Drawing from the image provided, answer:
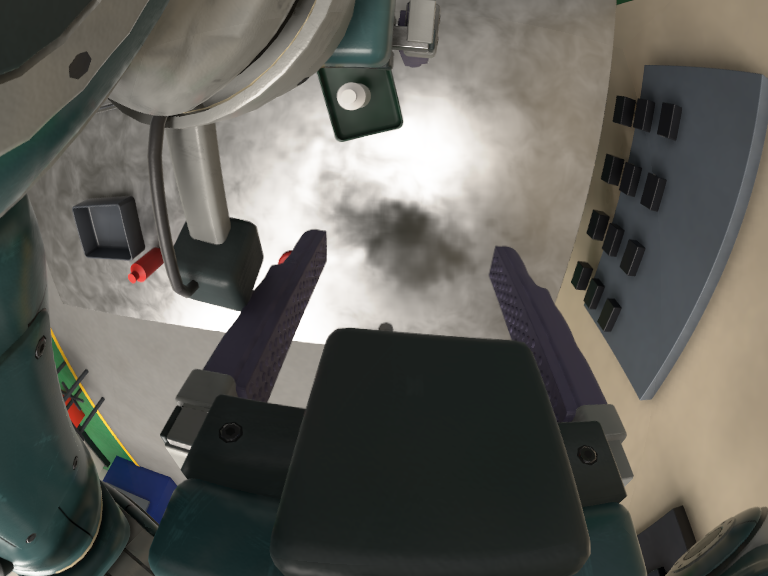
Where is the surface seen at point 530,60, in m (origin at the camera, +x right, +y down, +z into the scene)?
(0.210, -0.326, 0.403)

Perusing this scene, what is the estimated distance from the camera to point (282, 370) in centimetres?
195.4

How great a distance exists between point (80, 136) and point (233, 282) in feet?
2.481

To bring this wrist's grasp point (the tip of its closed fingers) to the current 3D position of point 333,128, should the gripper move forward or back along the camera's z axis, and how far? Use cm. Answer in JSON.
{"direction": "forward", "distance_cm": 29.6}

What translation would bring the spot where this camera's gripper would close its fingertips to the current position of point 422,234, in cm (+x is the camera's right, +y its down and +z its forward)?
(5.0, -6.9, 39.5)

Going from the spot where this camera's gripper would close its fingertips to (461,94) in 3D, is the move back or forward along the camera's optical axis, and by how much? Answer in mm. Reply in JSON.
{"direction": "forward", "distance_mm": 275}

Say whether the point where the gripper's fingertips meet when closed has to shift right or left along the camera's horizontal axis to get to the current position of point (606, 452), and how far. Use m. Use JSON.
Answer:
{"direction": "right", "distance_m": 0.031}

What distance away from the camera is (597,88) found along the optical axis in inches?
16.06

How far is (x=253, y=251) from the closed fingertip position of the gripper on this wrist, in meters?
0.083

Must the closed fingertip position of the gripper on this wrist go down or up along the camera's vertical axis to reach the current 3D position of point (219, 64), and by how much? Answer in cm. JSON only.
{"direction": "up", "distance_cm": 1.7}

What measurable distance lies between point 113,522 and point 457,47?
1.864ft

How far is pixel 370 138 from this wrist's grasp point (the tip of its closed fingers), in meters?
0.379

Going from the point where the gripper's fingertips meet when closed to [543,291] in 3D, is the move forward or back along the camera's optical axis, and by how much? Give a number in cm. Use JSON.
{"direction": "back", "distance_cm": 4.1}

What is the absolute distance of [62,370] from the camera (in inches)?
93.70

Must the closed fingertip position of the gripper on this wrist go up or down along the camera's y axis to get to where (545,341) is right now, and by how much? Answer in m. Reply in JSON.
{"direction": "down", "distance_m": 0.034}

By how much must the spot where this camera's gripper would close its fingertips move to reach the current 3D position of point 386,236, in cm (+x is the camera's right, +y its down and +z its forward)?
(-0.8, -6.7, 40.1)

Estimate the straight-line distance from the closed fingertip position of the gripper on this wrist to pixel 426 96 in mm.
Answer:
382

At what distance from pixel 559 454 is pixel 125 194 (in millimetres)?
764

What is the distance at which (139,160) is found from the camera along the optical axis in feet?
1.678

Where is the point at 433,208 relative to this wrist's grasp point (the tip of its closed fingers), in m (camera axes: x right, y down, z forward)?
(0.065, -0.107, 0.370)
